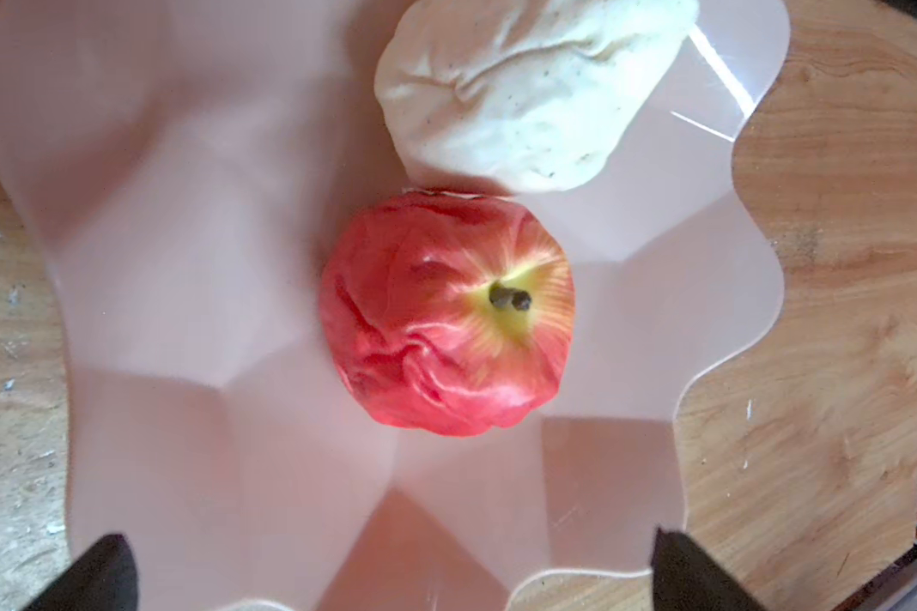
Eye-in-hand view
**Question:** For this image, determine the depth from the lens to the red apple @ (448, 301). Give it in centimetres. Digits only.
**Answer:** 14.3

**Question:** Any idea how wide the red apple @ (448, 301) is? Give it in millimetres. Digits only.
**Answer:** 70

